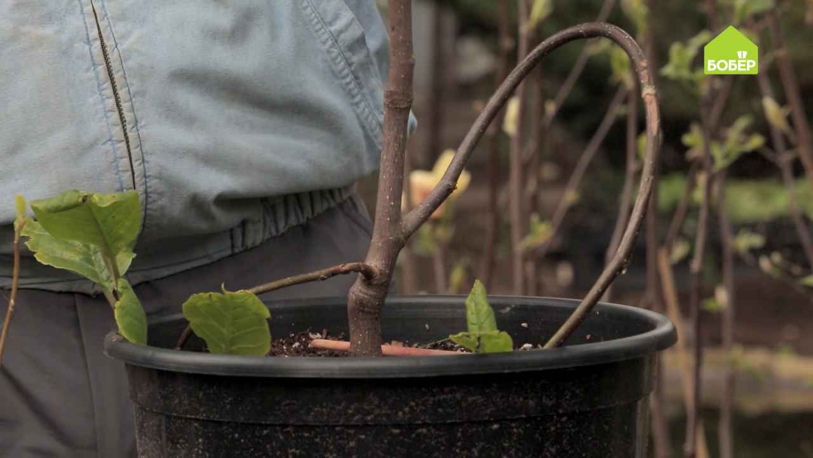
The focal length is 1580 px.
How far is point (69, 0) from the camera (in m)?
0.987
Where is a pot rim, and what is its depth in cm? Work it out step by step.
Position in the image: (405, 364)
Endpoints: (108, 356), (673, 340)
Apparent size = √((673 − 108)² + (356 − 340)²) = 565 px
Physical size ≈ 27.2 cm
Distance from the camera = focal length × physical size ÷ apparent size = 1580 × 27.2 ÷ 565 = 76.1 cm
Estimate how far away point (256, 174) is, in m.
1.029
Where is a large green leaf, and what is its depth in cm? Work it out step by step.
Position in the image: (73, 255)
Endpoints: (23, 235), (122, 274)
Apparent size = √((122 − 23)² + (274 − 235)²) = 106 px
Physical size ≈ 5.6 cm
Distance from the camera = focal length × physical size ÷ apparent size = 1580 × 5.6 ÷ 106 = 83.5 cm
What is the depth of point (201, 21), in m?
1.014
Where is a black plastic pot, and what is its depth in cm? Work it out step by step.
Position in the image: (406, 390)
Endpoints: (133, 397), (653, 377)
Apparent size = √((653 − 133)² + (397 − 377)²) = 520 px
Physical size ≈ 25.5 cm
Distance from the camera = focal length × physical size ÷ apparent size = 1580 × 25.5 ÷ 520 = 77.5 cm
